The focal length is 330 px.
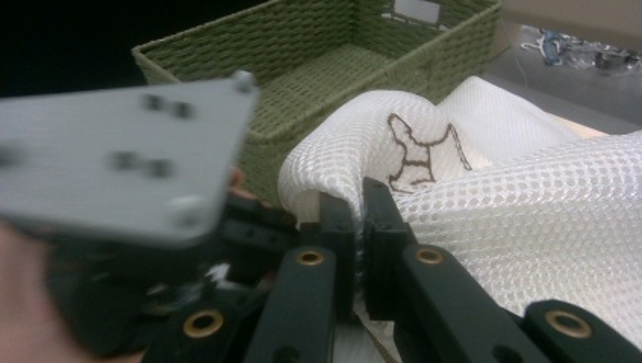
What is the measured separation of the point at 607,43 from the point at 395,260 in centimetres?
154.8

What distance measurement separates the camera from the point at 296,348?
0.05 meters

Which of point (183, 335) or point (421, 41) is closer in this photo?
point (183, 335)

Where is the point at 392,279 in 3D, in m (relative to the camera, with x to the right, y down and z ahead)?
(0.018, 0.024, 0.082)

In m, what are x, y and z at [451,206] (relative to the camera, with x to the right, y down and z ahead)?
(0.050, 0.009, 0.124)

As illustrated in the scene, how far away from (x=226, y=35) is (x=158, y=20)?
99 millimetres

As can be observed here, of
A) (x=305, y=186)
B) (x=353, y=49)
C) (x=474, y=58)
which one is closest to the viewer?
(x=305, y=186)

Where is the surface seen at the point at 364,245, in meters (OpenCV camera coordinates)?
(0.012, 0.017, 0.089)

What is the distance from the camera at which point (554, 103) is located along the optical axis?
1460 mm

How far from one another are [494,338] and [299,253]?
0.133 ft

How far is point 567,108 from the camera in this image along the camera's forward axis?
4.705 feet

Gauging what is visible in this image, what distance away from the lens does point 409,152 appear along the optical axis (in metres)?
0.19

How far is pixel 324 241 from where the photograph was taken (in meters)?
0.08

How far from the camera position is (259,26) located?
18.01 inches

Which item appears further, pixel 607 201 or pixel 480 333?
pixel 607 201

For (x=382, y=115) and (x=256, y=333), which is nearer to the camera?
(x=256, y=333)

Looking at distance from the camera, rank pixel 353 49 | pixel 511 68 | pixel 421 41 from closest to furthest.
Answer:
pixel 421 41 → pixel 353 49 → pixel 511 68

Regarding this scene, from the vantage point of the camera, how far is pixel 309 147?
0.461ft

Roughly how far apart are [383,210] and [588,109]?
1782 mm

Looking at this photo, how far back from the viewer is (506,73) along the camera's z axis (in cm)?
163.3

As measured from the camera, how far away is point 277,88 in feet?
1.64

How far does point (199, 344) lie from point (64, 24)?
1.586 feet

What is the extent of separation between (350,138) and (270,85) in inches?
15.31
